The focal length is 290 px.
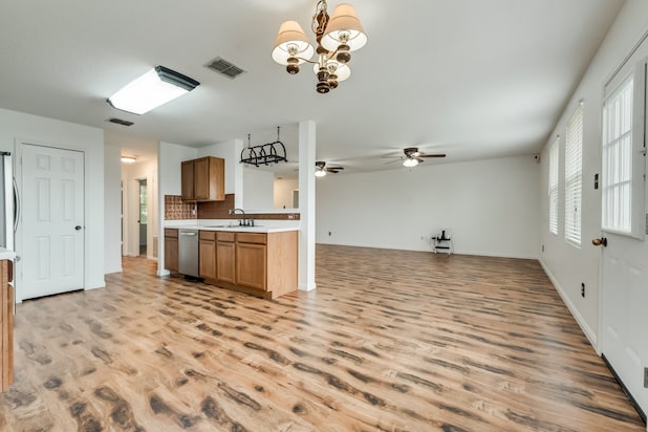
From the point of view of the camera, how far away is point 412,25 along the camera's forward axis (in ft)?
6.66

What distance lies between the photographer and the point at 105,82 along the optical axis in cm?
283

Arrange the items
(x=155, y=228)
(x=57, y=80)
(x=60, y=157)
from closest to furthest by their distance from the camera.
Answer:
1. (x=57, y=80)
2. (x=60, y=157)
3. (x=155, y=228)

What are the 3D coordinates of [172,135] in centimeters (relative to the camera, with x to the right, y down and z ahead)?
(-258, -136, 482)

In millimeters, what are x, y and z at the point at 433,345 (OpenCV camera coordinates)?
(918, 1086, 2417)

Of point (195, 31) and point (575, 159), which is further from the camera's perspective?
point (575, 159)

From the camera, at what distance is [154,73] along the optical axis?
105 inches

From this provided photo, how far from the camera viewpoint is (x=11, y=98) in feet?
10.5

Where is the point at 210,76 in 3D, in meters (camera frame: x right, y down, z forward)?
(-1.11, -1.36, 2.75)

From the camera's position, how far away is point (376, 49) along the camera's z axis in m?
2.33

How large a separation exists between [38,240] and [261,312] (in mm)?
3302

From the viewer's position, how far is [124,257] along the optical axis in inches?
284

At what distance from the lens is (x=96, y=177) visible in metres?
4.36

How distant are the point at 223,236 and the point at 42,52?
264cm

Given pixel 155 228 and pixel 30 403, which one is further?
pixel 155 228

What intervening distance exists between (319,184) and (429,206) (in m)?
3.91

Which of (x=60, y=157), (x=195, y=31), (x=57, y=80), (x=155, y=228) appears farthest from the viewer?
(x=155, y=228)

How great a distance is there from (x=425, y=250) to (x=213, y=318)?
262 inches

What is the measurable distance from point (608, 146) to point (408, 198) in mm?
6412

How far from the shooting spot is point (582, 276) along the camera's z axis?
2.81 metres

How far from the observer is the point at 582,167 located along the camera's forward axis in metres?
2.81

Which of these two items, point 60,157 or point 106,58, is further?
point 60,157

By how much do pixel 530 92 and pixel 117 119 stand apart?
5.26 metres
